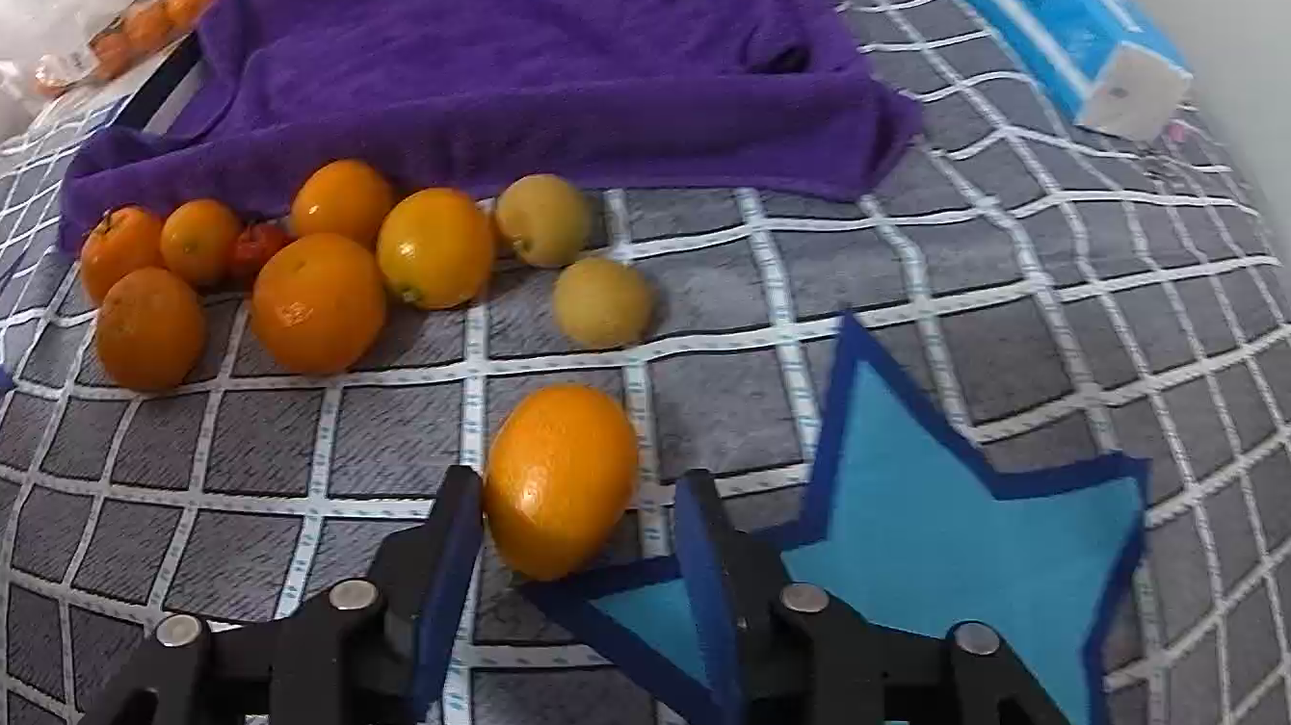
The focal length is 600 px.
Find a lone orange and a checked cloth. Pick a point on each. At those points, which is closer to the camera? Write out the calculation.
Lone orange: at (561, 479), depth ~ 10.9 cm
Checked cloth: at (337, 450), depth ~ 14.6 cm
Compare the depths: 10.9 < 14.6
Closer to the camera: lone orange
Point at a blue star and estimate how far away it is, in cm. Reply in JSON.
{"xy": [935, 527], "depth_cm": 11.4}
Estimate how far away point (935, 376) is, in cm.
13.7
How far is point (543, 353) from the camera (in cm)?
15.7
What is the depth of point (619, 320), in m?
0.148
